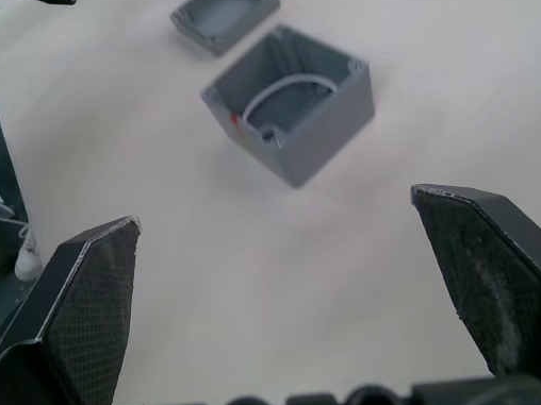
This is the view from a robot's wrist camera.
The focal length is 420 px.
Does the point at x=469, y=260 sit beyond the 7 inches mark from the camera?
no

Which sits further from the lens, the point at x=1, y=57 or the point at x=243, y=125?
point at x=1, y=57

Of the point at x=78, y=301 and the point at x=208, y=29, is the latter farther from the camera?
yes

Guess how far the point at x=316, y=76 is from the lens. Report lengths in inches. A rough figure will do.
10

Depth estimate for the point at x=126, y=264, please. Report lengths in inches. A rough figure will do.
4

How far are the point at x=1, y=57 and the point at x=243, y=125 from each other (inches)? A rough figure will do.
15

